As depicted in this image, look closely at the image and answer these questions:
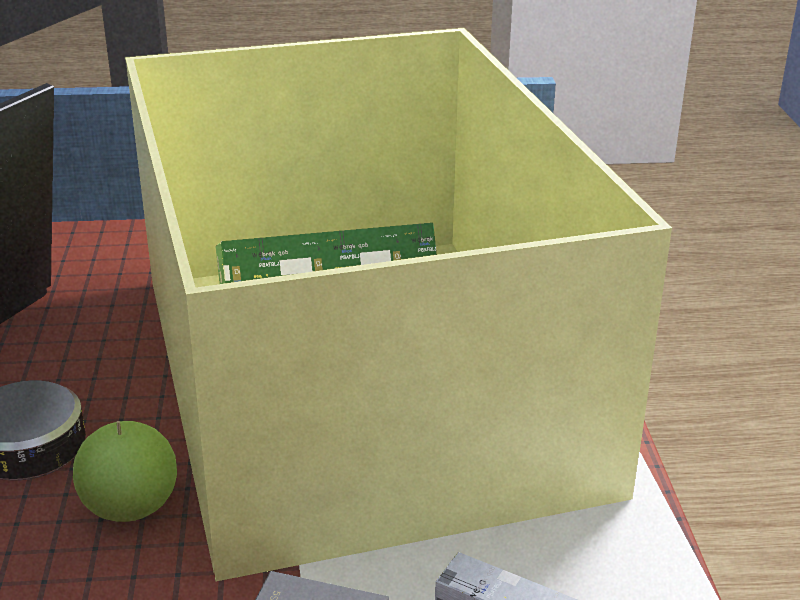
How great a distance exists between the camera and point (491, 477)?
0.79 metres

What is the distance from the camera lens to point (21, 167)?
0.96 meters

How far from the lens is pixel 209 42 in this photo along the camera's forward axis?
4018mm

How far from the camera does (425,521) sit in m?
0.79

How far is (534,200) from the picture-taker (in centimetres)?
92.6

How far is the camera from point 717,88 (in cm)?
367.9

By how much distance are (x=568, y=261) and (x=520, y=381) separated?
0.09 m

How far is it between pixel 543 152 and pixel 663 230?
19.3cm

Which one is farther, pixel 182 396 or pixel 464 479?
pixel 182 396

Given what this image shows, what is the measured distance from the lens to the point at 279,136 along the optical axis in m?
1.05

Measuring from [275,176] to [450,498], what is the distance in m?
0.40

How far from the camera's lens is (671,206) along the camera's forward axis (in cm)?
296.9

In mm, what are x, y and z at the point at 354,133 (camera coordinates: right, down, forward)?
(-42, -152, 1067)

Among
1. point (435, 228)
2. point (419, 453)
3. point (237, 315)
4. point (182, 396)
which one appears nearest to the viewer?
point (237, 315)

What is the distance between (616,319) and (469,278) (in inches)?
4.39

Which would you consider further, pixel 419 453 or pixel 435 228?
pixel 435 228

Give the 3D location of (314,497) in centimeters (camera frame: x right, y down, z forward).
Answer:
(-5.5, 12.7, 75.3)

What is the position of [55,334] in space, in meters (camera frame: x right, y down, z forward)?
(-0.301, 0.030, 1.020)

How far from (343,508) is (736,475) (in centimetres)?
145.7

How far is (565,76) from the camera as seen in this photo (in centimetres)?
303.7

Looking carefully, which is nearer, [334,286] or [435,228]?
[334,286]

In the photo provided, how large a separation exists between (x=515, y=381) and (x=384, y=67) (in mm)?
401

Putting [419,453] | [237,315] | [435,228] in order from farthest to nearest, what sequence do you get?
[435,228] → [419,453] → [237,315]
